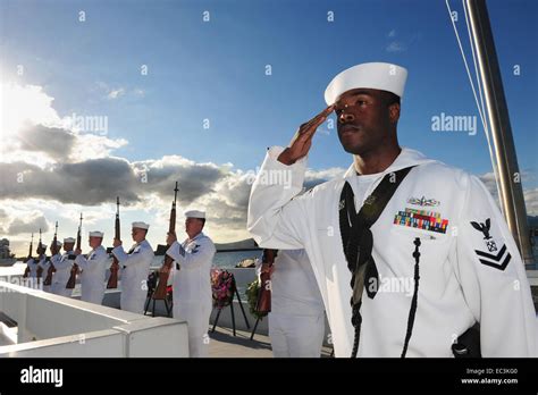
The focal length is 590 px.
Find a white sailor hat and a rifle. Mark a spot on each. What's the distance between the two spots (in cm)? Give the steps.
White sailor hat: at (368, 80), depth ≈ 236.0 cm
Rifle: at (167, 259), depth ≈ 475.7 cm
Difference in the image plane ≈ 155.0 cm
Depth difference = 475.7 − 236.0 = 239.7 cm
Total distance = √(difference in the image plane² + depth difference²) = √(155.0² + 239.7²) = 285.4 cm
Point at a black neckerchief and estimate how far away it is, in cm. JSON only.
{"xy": [363, 238], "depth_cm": 225.1}
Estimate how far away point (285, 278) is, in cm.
406.2
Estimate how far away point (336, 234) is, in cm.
231.9
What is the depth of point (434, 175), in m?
2.254
